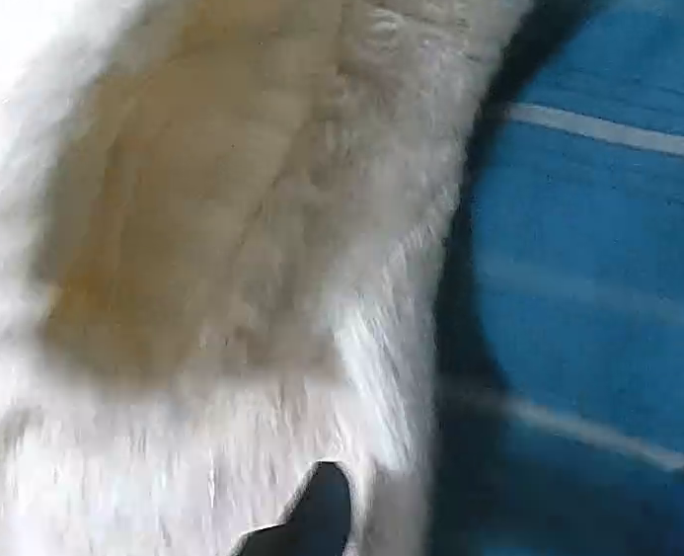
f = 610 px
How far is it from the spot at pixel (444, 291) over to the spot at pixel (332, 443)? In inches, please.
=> 1.5 in or so.
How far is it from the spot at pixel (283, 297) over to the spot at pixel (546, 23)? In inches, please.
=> 3.1 in or so.
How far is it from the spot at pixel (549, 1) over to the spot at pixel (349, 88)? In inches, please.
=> 1.8 in or so.
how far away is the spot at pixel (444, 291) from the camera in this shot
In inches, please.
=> 4.7 in from the camera.
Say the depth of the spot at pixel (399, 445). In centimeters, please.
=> Estimated at 11.3 cm.
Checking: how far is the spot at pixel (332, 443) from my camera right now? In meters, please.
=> Maybe 0.118 m.
